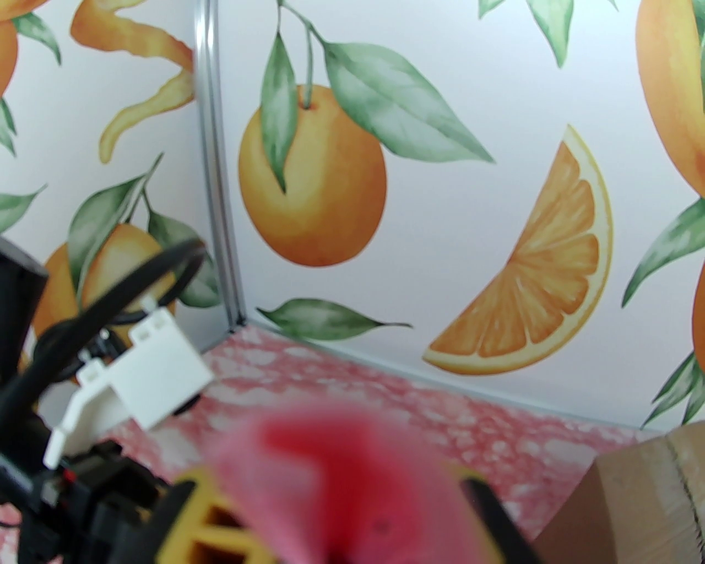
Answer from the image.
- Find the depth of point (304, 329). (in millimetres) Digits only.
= 640
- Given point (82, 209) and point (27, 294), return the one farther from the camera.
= point (82, 209)
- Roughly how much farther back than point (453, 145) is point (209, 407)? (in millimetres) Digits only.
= 68
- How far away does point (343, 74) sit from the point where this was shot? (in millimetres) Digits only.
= 436
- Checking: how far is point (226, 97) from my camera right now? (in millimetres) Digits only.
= 563
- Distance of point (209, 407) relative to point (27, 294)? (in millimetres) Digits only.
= 388
